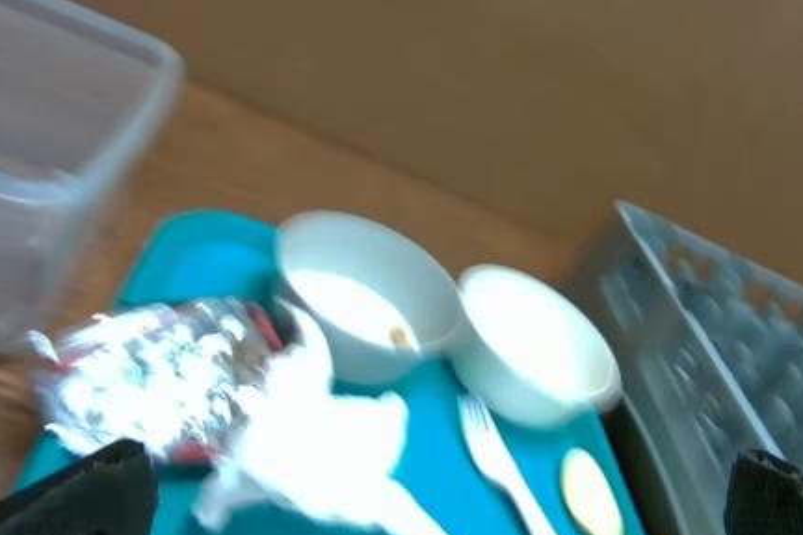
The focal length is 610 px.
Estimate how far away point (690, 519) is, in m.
0.33
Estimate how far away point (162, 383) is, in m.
0.25
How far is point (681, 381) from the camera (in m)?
0.38
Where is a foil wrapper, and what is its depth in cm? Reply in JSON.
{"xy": [140, 372], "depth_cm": 24.7}
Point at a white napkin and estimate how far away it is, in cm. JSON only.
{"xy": [311, 461], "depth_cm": 25.8}
